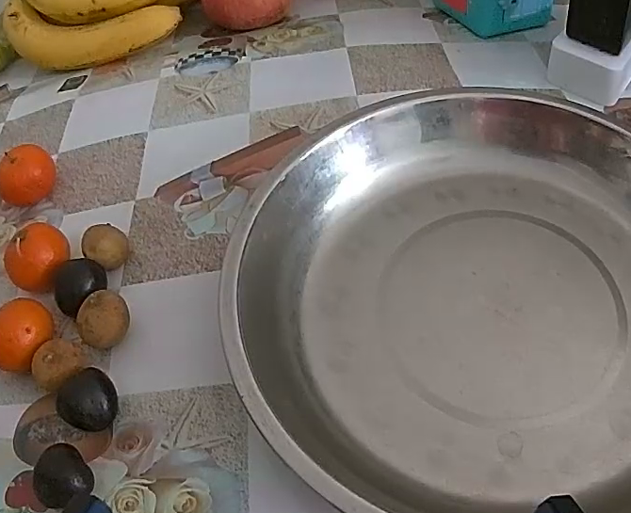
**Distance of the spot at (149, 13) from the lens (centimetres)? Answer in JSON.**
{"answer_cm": 40.8}

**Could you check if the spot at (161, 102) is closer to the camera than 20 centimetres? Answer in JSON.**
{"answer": false}

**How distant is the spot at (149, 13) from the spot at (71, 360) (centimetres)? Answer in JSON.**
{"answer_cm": 29.5}

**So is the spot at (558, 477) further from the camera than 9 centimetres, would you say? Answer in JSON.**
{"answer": true}

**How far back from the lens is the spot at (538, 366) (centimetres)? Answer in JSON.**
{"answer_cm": 22.0}

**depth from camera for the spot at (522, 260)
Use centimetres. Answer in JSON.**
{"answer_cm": 25.4}

